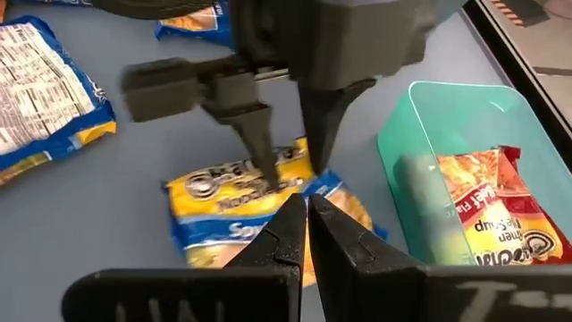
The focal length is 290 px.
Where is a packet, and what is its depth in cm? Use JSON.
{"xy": [225, 202], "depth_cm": 19.3}
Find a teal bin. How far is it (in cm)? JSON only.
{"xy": [453, 119], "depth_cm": 28.2}
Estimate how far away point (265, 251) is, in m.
0.064
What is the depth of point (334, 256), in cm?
7.4
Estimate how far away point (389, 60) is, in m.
0.119
